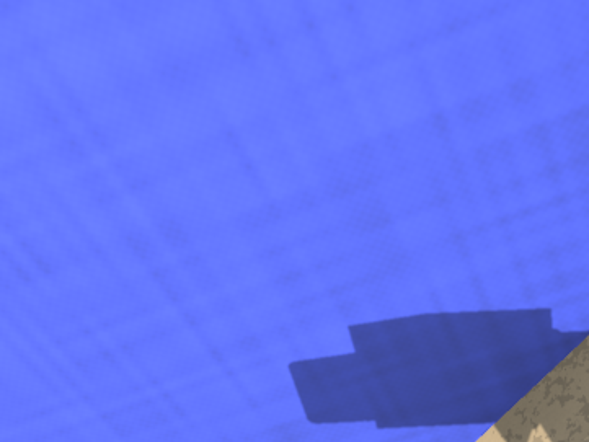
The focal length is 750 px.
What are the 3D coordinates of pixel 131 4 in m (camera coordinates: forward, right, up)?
(0.119, -0.024, 0.032)

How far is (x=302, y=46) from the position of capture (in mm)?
121

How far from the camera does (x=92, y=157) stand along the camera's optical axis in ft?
0.437

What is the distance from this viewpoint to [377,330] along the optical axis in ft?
0.501

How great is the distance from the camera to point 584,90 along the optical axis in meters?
0.123

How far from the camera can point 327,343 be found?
0.508ft

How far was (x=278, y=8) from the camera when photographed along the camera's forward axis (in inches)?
4.67

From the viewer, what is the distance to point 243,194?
0.136m

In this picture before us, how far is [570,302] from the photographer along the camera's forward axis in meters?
0.148

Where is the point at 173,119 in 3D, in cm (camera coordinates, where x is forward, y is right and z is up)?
(12.9, -1.9, 1.6)

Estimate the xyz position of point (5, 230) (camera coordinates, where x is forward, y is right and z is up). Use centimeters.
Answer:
(14.2, -5.1, -0.2)

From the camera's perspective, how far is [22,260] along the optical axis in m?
0.145
